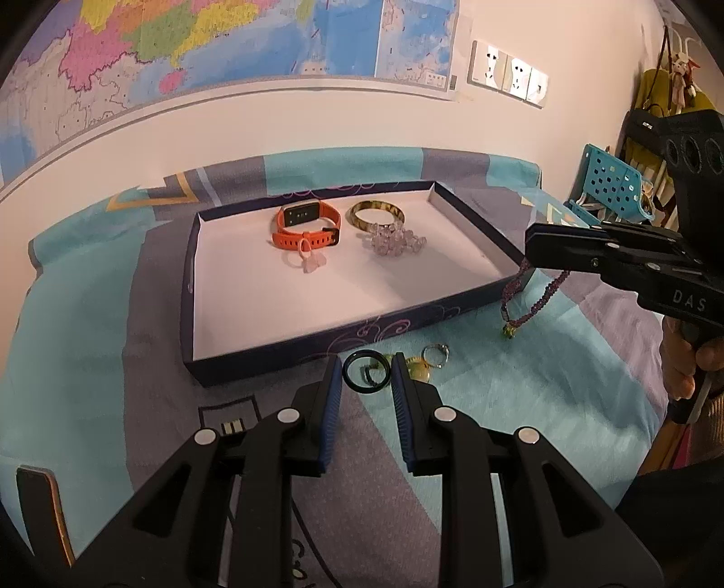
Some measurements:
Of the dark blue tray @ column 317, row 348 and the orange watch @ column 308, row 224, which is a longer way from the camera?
When the dark blue tray @ column 317, row 348 and the orange watch @ column 308, row 224 are compared by camera distance, the farther is the orange watch.
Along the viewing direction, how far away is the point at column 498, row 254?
The distance from the camera to the point at column 498, row 254 is 274 mm.
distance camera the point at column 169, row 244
The estimated depth of the point at column 169, row 244 from the camera is 249 mm.
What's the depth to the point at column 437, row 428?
From the lens, the point at column 437, row 428 is about 74 mm away.
